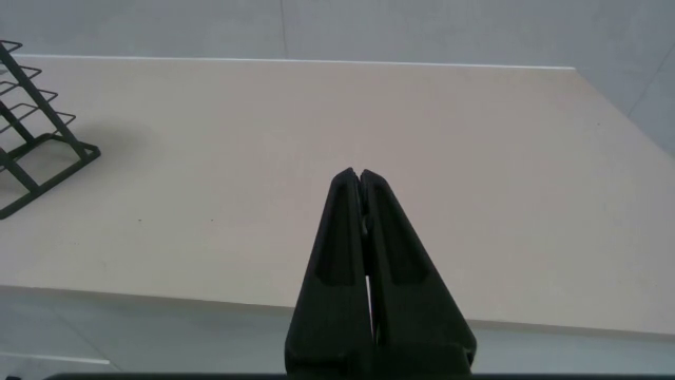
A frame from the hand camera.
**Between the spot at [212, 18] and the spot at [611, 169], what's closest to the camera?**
spot at [611, 169]

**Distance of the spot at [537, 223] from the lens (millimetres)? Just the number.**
390

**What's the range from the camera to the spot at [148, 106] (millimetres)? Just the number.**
597

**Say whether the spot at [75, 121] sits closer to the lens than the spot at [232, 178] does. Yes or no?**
no

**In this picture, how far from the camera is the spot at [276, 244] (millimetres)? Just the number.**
371

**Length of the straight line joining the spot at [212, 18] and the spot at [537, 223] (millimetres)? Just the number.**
696

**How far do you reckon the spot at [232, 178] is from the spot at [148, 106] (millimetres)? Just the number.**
277

